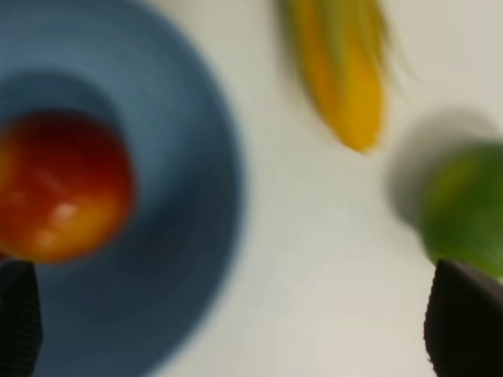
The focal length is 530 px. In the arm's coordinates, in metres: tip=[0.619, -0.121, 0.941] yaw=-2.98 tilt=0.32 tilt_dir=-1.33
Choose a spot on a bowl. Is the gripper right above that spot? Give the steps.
Bowl: at (205, 131)
Where the gripper would land: (226, 213)
Offset right in the image ≈ -0.010 m
Offset up in the image ≈ 0.036 m
Image right, in the arm's axes = (cos(yaw), sin(yaw)) = (cos(-2.98), sin(-2.98)) = (-0.987, -0.161)
Image up, in the arm's axes = (-sin(yaw), cos(yaw)) = (0.161, -0.987)
Move = offset right × image right + offset up × image up = -0.010 × (-0.987, -0.161) + 0.036 × (0.161, -0.987) = (0.016, -0.034) m
Goal = tip + move = (0.619, -0.121) + (0.016, -0.034) = (0.635, -0.155) m
Distance to move = √(0.016² + (-0.034)²) = 0.038 m
Lined up (within 0.02 m)? 0.038 ≥ 0.02, so no
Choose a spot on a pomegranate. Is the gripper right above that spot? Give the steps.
Pomegranate: at (50, 185)
Where the gripper would land: (226, 213)
Offset right in the image ≈ -0.077 m
Offset up in the image ≈ 0.012 m
Image right, in the arm's axes = (cos(yaw), sin(yaw)) = (cos(-2.98), sin(-2.98)) = (-0.987, -0.161)
Image up, in the arm's axes = (-sin(yaw), cos(yaw)) = (0.161, -0.987)
Move = offset right × image right + offset up × image up = -0.077 × (-0.987, -0.161) + 0.012 × (0.161, -0.987) = (0.078, 0.001) m
Goal = tip + move = (0.619, -0.121) + (0.078, 0.001) = (0.697, -0.120) m
Distance to move = √(0.078² + 0.001²) = 0.078 m
Lined up (within 0.02 m)? 0.078 ≥ 0.02, so no
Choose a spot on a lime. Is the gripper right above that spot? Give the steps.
Lime: at (471, 210)
Where the gripper would land: (226, 213)
Offset right in the image ≈ 0.126 m
Offset up in the image ≈ -0.003 m
Image right, in the arm's axes = (cos(yaw), sin(yaw)) = (cos(-2.98), sin(-2.98)) = (-0.987, -0.161)
Image up, in the arm's axes = (-sin(yaw), cos(yaw)) = (0.161, -0.987)
Move = offset right × image right + offset up × image up = 0.126 × (-0.987, -0.161) + (-0.003) × (0.161, -0.987) = (-0.125, -0.017) m
Goal = tip + move = (0.619, -0.121) + (-0.125, -0.017) = (0.494, -0.138) m
Distance to move = √((-0.125)² + (-0.017)²) = 0.126 m
Lined up (within 0.02 m)? 0.126 ≥ 0.02, so no
